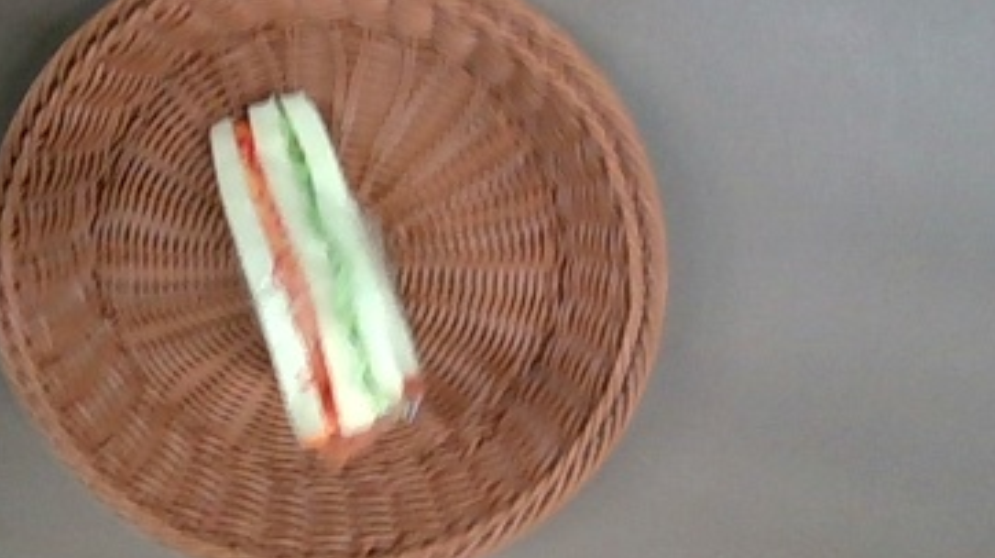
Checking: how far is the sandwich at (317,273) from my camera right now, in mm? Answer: 413mm.
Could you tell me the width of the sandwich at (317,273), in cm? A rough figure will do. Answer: Best guess: 5cm.
